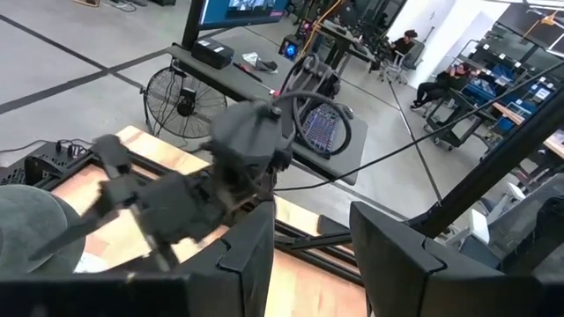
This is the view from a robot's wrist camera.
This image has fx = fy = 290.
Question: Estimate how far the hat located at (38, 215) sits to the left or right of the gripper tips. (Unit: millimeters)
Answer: 277 mm left.

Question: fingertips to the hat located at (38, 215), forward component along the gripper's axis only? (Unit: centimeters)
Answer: 17.0 cm.

